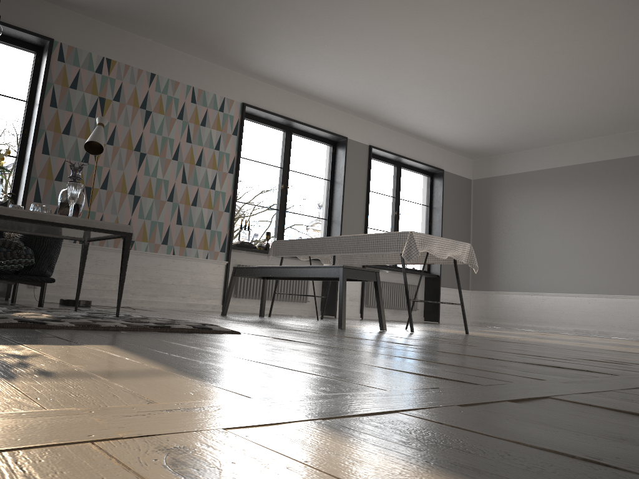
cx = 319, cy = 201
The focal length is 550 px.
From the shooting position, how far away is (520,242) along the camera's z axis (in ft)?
30.3

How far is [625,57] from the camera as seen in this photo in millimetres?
5924

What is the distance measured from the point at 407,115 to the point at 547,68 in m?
2.28

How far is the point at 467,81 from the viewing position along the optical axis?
682cm

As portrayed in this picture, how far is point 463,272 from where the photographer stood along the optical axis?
9751mm

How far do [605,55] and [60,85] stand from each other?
5733 mm

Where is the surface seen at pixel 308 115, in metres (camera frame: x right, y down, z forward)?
(-0.15, -1.21, 7.76)

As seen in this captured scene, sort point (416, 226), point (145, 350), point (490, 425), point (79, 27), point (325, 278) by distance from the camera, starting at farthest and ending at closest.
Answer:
point (416, 226) > point (79, 27) > point (325, 278) > point (145, 350) > point (490, 425)

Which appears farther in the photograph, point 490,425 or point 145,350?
point 145,350

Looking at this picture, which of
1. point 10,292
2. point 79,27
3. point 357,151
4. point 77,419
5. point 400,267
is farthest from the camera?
point 400,267

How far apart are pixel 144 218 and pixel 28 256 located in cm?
235

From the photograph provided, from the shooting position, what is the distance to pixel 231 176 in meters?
6.84

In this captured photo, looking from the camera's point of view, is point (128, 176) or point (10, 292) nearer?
point (10, 292)

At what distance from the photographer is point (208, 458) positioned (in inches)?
21.6

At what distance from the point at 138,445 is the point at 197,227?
603cm

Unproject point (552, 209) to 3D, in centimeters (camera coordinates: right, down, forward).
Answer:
(376, 13, 890)

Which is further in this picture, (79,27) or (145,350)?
(79,27)

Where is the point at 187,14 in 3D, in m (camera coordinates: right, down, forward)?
(-1.36, -1.93, 5.69)

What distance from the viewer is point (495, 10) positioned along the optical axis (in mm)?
5211

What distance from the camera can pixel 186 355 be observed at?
1491 mm

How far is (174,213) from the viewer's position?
20.7 ft

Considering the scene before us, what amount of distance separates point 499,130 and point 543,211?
163 centimetres

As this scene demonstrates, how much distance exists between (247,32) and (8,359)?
5283mm
